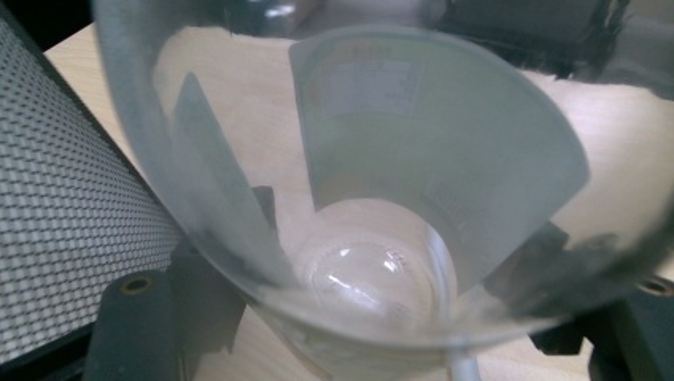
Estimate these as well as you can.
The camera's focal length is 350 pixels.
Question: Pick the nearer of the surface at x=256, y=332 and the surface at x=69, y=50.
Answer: I'd say the surface at x=256, y=332.

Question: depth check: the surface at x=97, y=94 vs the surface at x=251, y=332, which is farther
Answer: The surface at x=97, y=94, it's more distant.

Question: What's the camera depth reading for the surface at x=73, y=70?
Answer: 43.5 cm or so.

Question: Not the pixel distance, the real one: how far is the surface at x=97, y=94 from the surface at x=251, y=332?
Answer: Best guess: 35.1 cm.

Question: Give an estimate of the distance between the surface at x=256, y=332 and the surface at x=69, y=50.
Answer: I get 51.1 cm.

